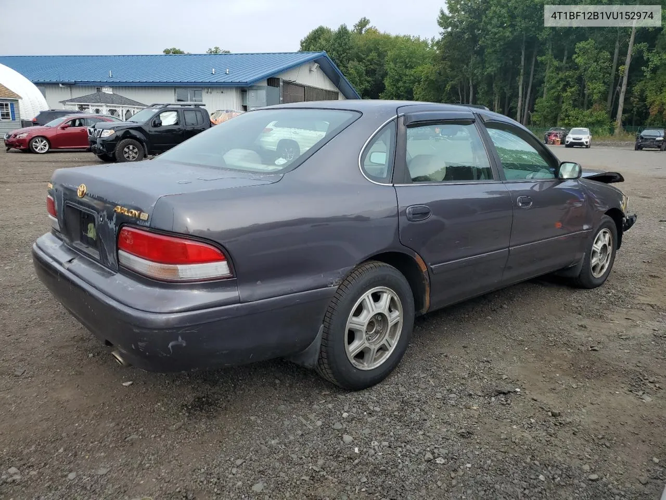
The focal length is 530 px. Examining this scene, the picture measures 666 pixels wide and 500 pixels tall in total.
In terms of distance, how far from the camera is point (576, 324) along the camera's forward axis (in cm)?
407

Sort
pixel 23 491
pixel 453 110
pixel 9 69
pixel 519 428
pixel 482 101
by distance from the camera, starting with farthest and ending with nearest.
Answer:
pixel 482 101, pixel 9 69, pixel 453 110, pixel 519 428, pixel 23 491

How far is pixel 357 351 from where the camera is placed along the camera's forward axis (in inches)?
112

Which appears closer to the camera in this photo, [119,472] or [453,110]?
[119,472]

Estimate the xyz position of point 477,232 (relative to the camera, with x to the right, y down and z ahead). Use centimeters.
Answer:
(92, -11, 339)

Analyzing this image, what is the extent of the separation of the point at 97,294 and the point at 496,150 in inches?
108

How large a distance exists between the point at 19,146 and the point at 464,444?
20.8m

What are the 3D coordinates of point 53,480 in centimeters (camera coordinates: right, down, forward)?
(-115, 95, 219)

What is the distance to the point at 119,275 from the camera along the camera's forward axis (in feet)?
8.05

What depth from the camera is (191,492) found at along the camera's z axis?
215cm

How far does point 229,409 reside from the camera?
2756 millimetres

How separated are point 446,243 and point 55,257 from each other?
2.23 meters

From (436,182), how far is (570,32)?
6134 cm

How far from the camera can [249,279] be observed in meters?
2.36

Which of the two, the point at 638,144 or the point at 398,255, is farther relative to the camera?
the point at 638,144

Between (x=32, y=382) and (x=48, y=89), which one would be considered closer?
(x=32, y=382)

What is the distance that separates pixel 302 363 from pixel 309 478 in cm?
66

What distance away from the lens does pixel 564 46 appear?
56344mm

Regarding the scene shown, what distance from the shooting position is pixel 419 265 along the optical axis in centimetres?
309

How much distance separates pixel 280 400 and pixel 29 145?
19.9 meters

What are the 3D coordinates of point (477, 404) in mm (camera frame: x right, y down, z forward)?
(781, 834, 2865)

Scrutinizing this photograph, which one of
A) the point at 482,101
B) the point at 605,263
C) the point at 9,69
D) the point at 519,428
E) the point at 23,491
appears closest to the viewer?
the point at 23,491

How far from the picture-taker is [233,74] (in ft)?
108
